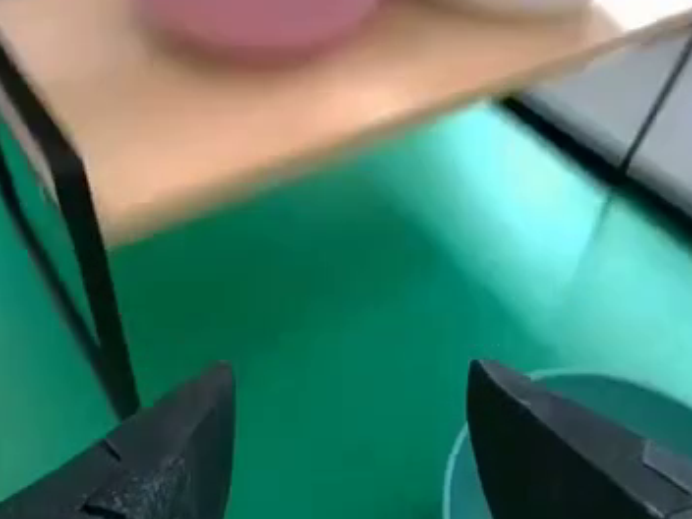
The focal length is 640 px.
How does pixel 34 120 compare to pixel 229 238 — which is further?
pixel 229 238

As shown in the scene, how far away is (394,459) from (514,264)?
0.174 m

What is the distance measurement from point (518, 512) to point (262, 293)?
1.074 ft

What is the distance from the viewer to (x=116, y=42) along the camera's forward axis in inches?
12.41

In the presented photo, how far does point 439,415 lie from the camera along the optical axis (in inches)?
14.23

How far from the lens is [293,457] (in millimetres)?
334

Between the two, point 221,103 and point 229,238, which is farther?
point 229,238

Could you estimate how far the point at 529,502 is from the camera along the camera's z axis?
0.086 metres

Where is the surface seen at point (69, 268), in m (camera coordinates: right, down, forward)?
(-0.179, 0.006, 0.404)

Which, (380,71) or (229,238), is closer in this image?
(380,71)

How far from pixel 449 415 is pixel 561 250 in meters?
0.166

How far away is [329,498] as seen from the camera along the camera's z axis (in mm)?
321

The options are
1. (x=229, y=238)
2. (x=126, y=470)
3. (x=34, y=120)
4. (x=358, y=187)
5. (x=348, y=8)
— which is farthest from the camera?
(x=358, y=187)

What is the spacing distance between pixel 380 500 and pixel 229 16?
0.240m

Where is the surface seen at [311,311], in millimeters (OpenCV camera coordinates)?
(-22, 33, 402)

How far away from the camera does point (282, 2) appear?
264mm

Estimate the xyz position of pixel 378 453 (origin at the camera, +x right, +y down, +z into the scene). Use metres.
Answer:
(0.017, 0.104, 0.342)

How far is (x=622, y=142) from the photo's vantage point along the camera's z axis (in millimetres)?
526

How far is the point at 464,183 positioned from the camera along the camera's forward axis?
0.504 metres

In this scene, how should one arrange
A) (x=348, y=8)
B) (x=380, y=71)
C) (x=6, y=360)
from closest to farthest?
(x=348, y=8), (x=380, y=71), (x=6, y=360)

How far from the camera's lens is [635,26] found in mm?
379

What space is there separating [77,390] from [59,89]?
16.3 cm

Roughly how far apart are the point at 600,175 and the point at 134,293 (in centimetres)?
36.9
